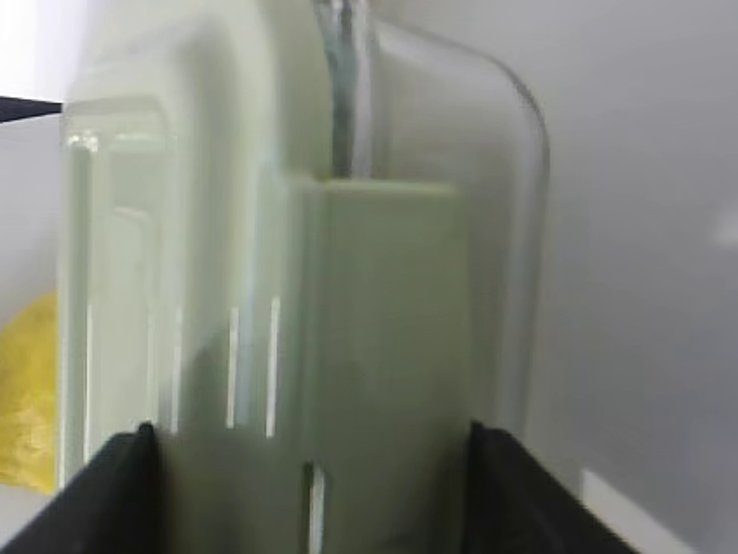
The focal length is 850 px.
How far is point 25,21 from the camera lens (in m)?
0.583

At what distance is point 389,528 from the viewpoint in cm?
10.3

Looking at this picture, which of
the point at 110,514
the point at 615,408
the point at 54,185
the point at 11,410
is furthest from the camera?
the point at 54,185

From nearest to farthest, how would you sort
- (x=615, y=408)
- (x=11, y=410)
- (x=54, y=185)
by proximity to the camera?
(x=615, y=408) → (x=11, y=410) → (x=54, y=185)

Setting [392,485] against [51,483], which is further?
[51,483]

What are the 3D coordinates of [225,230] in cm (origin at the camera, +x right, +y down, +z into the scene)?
(-1.7, -0.5, 9.9)

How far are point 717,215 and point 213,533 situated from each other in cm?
7.3

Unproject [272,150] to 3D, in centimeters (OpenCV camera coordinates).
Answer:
(-1.1, -1.4, 9.3)

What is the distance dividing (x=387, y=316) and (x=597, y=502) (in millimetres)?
50

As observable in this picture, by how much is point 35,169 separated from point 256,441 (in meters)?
0.265

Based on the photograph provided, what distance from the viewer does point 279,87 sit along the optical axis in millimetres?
95

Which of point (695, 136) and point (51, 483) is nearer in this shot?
point (695, 136)

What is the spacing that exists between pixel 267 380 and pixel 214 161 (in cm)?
2.7

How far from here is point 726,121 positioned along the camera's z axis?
10.6 centimetres

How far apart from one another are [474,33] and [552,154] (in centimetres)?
2.9

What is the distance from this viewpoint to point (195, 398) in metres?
0.104

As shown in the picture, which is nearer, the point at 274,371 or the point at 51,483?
the point at 274,371

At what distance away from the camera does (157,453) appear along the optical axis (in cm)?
10.9

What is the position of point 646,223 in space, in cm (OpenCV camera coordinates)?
(3.7, -0.7, 11.7)

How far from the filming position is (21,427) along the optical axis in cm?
25.4

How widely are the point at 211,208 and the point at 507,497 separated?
0.047 m

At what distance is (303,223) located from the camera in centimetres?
9.1

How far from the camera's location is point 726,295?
10.7cm
